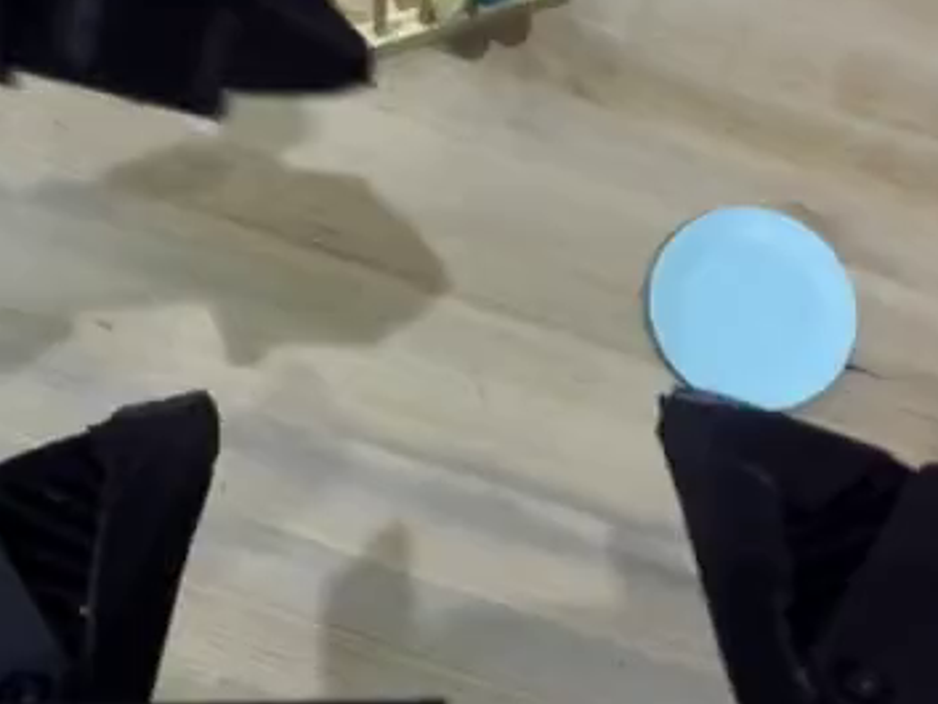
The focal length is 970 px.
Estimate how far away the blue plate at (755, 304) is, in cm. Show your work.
Real size ≈ 12.0 cm
Edges: (645, 273), (857, 336)
Size in pixels = √((857 − 645)² + (336 − 273)²) = 221 px
Distance from the camera = focal length × real size ÷ size in pixels = 970 × 12.0 ÷ 221 = 52.7 cm
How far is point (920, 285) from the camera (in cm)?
54.7
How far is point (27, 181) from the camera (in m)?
0.527
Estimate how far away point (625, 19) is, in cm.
57.2
